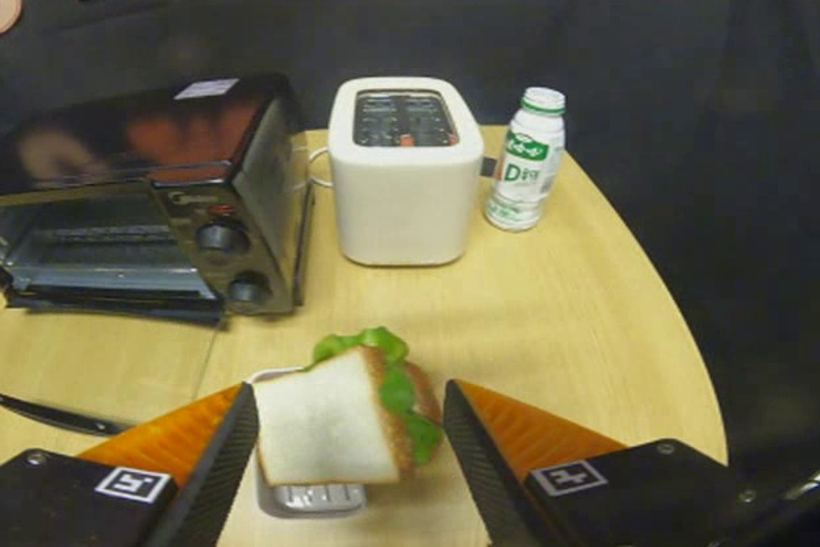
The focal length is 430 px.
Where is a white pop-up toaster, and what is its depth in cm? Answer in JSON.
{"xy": [405, 186], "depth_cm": 31.5}
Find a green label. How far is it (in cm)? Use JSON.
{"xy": [528, 146], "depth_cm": 34.6}
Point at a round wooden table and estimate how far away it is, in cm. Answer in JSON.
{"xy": [588, 320], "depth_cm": 33.6}
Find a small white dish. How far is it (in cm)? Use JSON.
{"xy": [313, 499], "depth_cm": 24.1}
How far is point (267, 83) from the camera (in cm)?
35.0
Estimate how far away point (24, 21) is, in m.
0.497
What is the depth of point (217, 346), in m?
0.347
